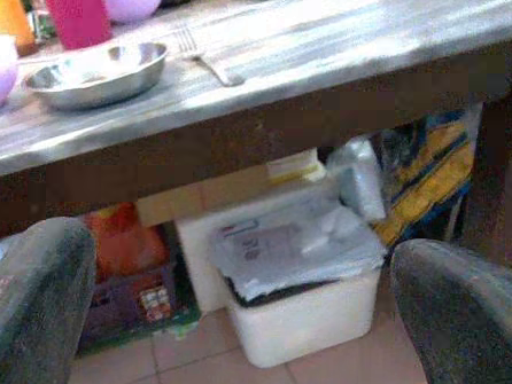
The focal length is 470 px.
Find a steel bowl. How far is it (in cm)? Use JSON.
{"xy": [97, 68], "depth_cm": 53.9}
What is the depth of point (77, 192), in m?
0.460
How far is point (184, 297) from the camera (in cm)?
118.7
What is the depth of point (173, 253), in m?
1.103
